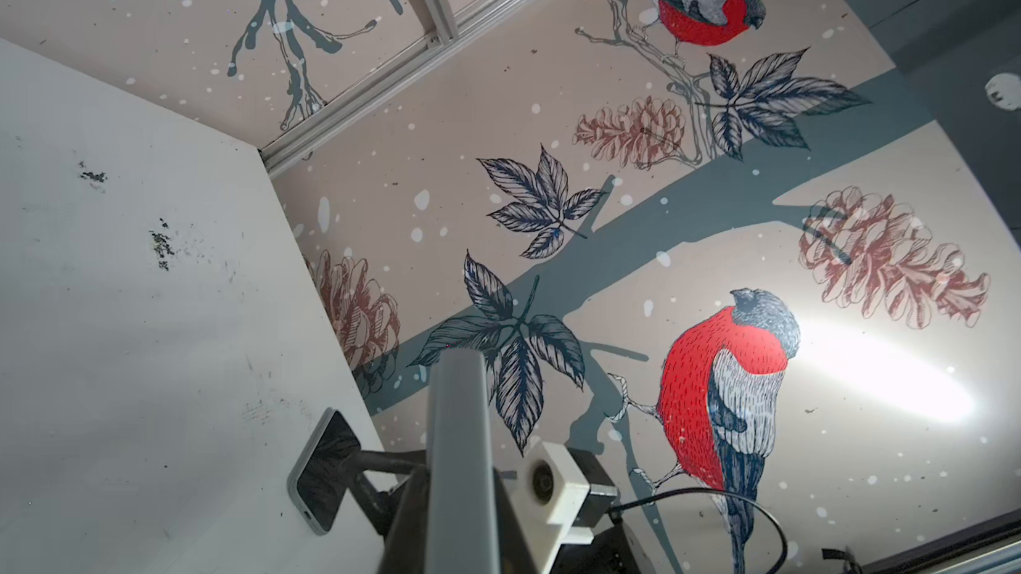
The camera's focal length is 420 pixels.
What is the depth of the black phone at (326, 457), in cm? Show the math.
Physical size ≈ 14.0 cm
Opposite edges: (305, 517), (342, 415)
Size in the image = √((342 - 305)² + (517 - 415)²) = 109 px
Depth = focal length × physical size / size in the image = 420 × 14.0 / 109 = 53.9 cm
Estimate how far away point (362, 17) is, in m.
0.654
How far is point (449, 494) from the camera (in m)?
0.071
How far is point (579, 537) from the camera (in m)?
0.244
